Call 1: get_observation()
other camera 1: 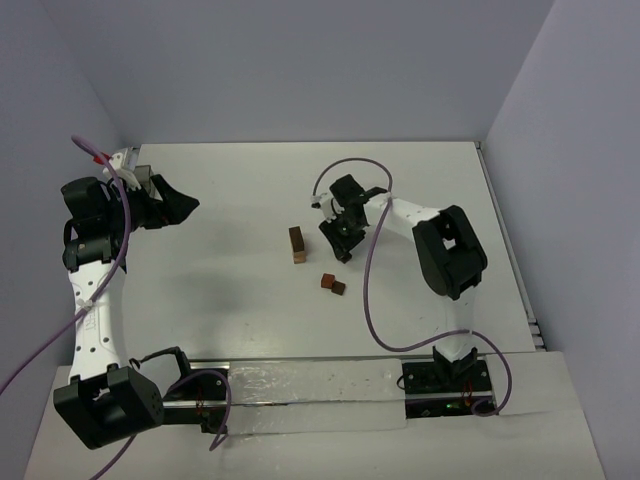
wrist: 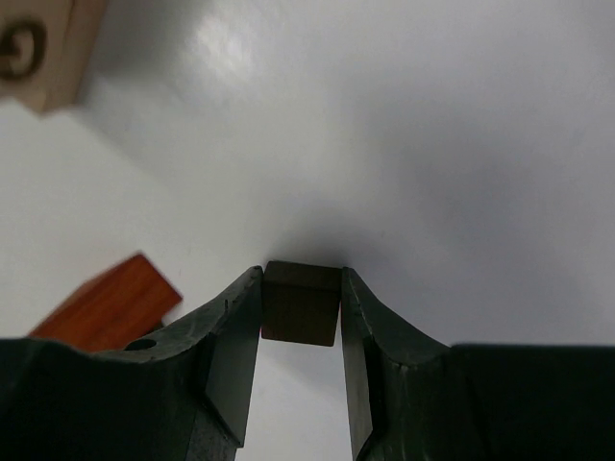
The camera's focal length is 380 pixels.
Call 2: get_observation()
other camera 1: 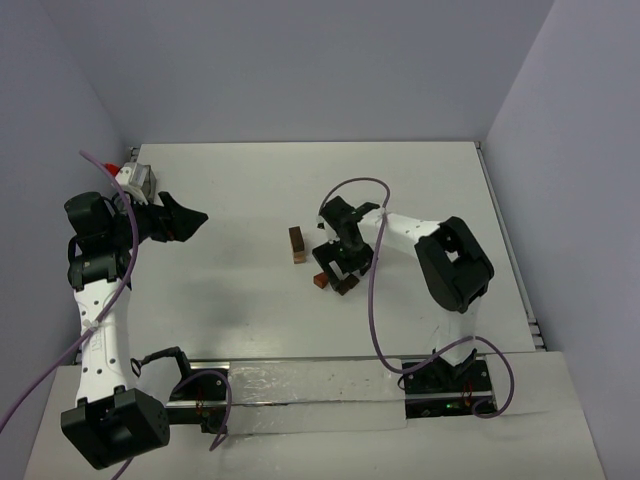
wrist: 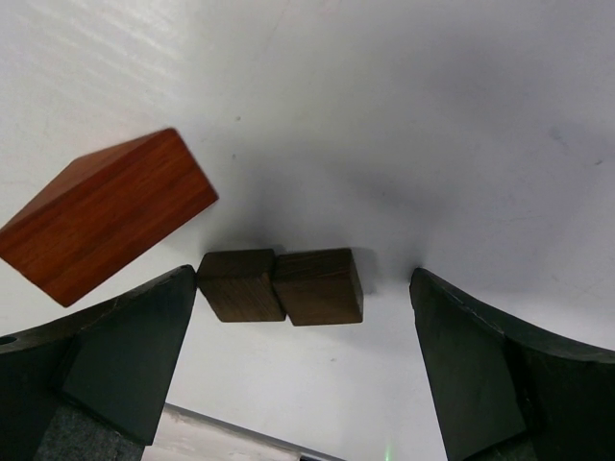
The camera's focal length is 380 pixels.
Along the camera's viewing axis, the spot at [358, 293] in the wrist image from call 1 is 111 millimeters out.
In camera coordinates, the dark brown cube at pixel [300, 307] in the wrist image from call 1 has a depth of 143 millimeters.
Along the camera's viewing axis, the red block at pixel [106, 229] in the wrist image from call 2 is 114 millimeters out.
